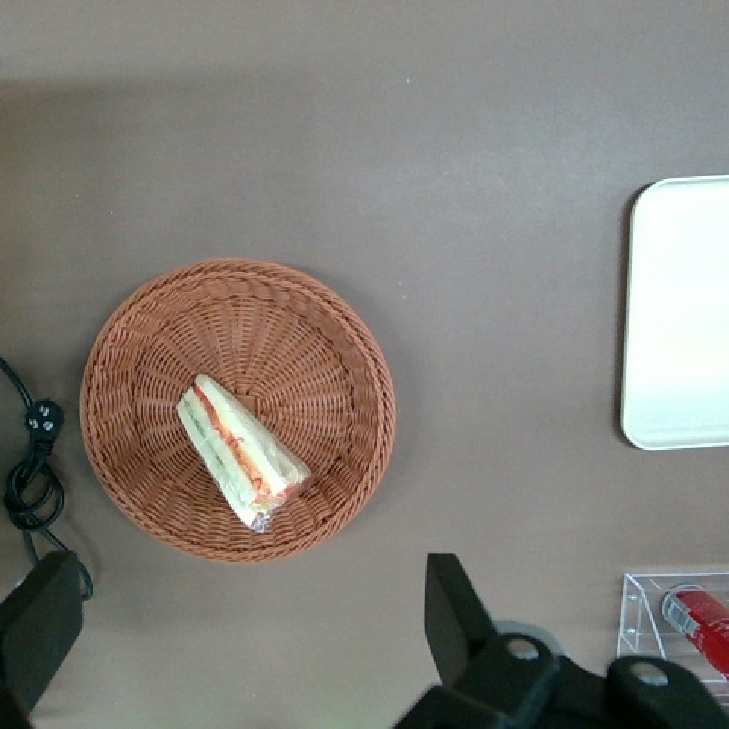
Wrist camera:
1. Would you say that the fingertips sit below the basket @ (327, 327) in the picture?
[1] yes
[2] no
1
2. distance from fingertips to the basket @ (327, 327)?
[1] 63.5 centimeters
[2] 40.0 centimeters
2
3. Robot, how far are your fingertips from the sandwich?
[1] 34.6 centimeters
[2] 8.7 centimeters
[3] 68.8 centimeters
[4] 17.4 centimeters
1
